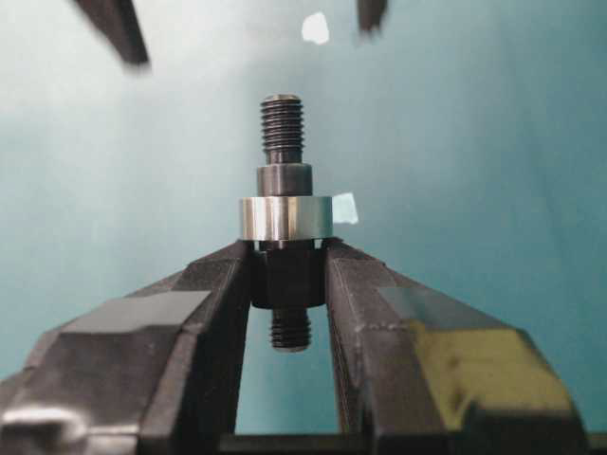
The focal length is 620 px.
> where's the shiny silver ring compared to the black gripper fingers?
the silver ring sits just above the tips of the black gripper fingers, around the part they're holding.
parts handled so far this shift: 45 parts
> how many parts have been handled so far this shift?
45 parts
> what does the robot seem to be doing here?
gripping and handling a metal part
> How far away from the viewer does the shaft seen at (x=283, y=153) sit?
Approx. 14.6 cm
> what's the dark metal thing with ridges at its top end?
it looks like a metal shaft or stud with a screw thread on its end.
